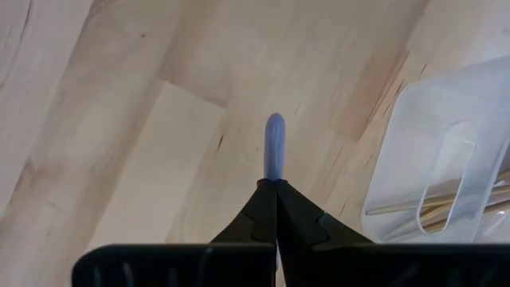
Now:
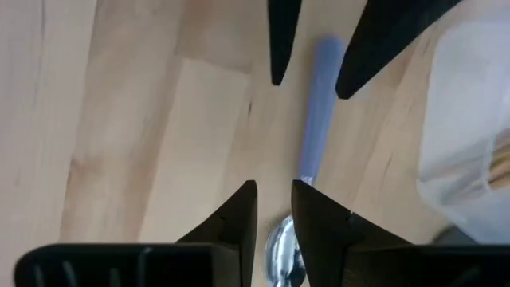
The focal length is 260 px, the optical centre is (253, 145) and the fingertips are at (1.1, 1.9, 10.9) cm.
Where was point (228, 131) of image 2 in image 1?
[196, 158]
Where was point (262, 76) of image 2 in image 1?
[237, 113]
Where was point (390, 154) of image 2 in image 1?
[345, 201]
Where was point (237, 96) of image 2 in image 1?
[210, 126]
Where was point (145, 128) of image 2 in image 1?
[113, 142]
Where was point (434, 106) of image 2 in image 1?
[385, 154]
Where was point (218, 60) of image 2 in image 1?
[198, 89]
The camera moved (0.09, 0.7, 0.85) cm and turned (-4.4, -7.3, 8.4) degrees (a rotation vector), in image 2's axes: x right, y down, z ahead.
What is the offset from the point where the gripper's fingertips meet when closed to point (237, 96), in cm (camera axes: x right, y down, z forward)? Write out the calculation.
In image 1: (210, 126)
Lens distortion: small
Without the rotation = (210, 126) rotated by (4.4, 7.3, -8.4) degrees = (239, 110)
Shift in y = 110 − 96 = 14 px
Pixels from centre = 110 − 145 = -35 px
Depth = (focal length × move down − pixels from centre × move ahead) ÷ shift = (260 × 0.7 − (-35) × 0.85) ÷ 14 = (182 − (-29.75)) ÷ 14 = 211.75 ÷ 14 = 15.1 cm
Right of the camera = (x − centre x) × depth ÷ focal length = (237 − 253) × 15.1 ÷ 260 = -0.9 cm
Down from the camera = (y − centre y) × depth ÷ focal length = (96 − 145) × 15.1 ÷ 260 = -2.8 cm
From the fingertips = (right, down, depth) − fingertips = (-0.9, -2.8, 15.1) − (1.1, 1.9, 10.9) = (-2.0, -4.7, 4.2) cm
Between the fingers? no
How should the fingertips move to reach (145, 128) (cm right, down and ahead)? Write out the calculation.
In image 1: (113, 142)
Lens distortion: small
Without the rotation = (113, 142) rotated by (4.4, 7.3, -8.4) degrees = (153, 140)
Shift in y = 140 − 128 = 12 px
Pixels from centre = 140 − 145 = -5 px
Depth = (focal length × move down − pixels from centre × move ahead) ÷ shift = (260 × 0.7 − (-5) × 0.85) ÷ 12 = (182 − (-4.25)) ÷ 12 = 186.25 ÷ 12 = 15.5 cm
Right of the camera = (x − centre x) × depth ÷ focal length = (145 − 253) × 15.5 ÷ 260 = -6.4 cm
Down from the camera = (y − centre y) × depth ÷ focal length = (128 − 145) × 15.5 ÷ 260 = -1.0 cm
From the fingertips = (right, down, depth) − fingertips = (-6.4, -1.0, 15.5) − (1.1, 1.9, 10.9) = (-7.5, -2.9, 4.6) cm
Between the fingers? no
